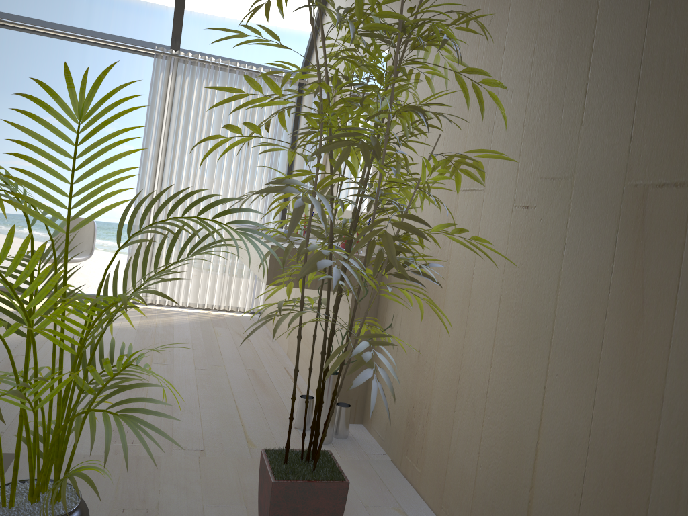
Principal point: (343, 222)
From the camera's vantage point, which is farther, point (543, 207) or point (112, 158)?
point (543, 207)

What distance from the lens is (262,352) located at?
12.7 ft

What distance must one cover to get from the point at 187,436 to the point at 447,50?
1740 mm

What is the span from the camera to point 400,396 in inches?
93.5

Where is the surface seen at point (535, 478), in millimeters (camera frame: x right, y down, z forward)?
(485, 650, 1508)

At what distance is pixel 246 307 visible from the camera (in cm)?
511

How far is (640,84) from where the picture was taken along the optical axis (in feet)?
4.37

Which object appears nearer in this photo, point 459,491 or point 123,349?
point 123,349

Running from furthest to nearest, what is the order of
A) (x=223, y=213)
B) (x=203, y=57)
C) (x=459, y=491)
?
(x=203, y=57) → (x=459, y=491) → (x=223, y=213)

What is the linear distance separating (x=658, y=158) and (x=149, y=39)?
14990 mm

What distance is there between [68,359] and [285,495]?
2125 mm

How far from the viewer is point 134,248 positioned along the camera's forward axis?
4.80 metres

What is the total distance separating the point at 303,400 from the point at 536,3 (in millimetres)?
1798

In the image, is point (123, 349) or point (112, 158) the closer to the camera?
point (112, 158)

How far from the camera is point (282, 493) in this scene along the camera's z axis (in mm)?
1468

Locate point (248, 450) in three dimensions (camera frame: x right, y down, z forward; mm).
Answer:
(-365, 876, 2284)

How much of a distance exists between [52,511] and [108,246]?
46.8 feet

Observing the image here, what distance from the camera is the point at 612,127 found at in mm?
1402

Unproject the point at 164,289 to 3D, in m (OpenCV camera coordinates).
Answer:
(-1.47, 0.55, 4.88)

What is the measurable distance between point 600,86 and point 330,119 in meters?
0.67

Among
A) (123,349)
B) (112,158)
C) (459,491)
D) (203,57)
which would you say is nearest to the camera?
(112,158)

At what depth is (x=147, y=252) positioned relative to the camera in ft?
4.80

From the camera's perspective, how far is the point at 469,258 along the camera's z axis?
77.9 inches
